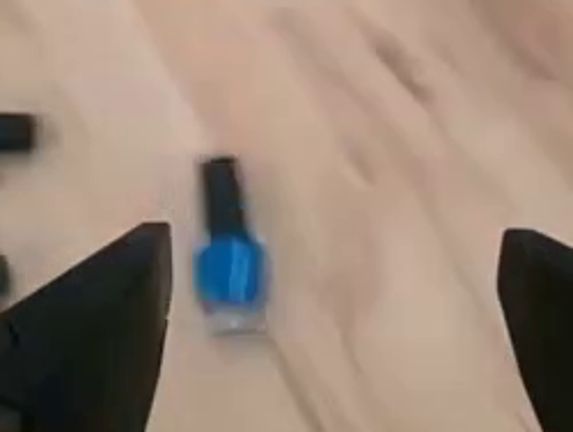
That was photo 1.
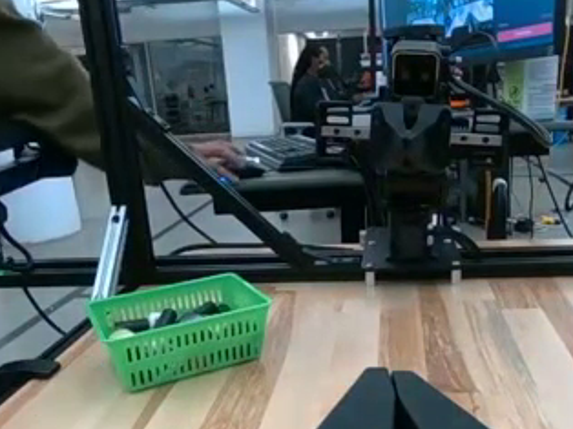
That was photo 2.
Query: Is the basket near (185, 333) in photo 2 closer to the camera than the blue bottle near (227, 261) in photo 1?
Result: No
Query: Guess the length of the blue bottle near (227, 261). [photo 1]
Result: 6.5 centimetres
